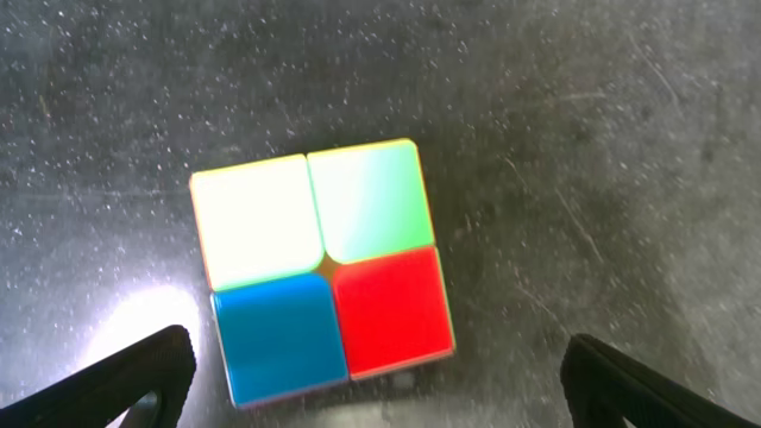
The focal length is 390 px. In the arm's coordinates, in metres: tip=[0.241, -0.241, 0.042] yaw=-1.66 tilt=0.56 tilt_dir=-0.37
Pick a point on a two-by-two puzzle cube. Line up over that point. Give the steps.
Two-by-two puzzle cube: pixel (321, 268)
Going straight down, the gripper lands at: (379, 337)
Gap right in the picture: about -0.016 m
Gap up in the picture: about 0.018 m
Picture right, in the arm's axes = (cos(yaw), sin(yaw)) = (cos(-1.66), sin(-1.66)) = (-0.089, -0.996)
Picture up, in the arm's axes = (-sin(yaw), cos(yaw)) = (0.996, -0.089)
Move = gap right * picture right + gap up * picture up = -0.016 * (-0.089, -0.996) + 0.018 * (0.996, -0.089) = (0.019, 0.014) m
Target = tip + move = (0.241, -0.241) + (0.019, 0.014) = (0.260, -0.227) m
Distance to move = sqrt(0.019^2 + 0.014^2) = 0.024 m
Lined up already (within 0.02 m)? 0.024 >= 0.02, so no
